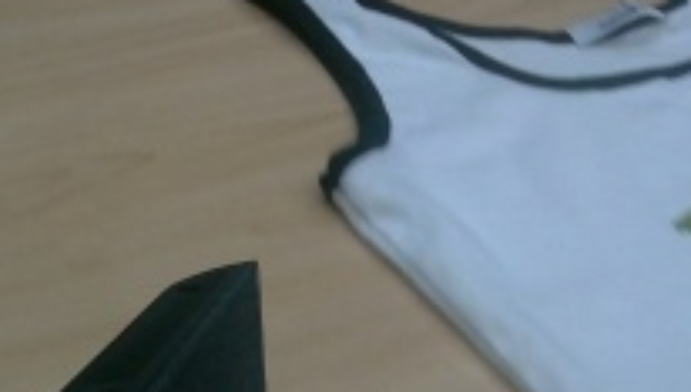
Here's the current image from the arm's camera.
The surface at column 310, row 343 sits 7.4 inches from the camera.
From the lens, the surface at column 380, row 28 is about 12.6 inches away.
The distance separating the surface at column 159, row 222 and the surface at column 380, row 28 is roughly 5.6 inches.
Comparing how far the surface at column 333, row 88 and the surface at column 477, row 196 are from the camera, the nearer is the surface at column 477, row 196.
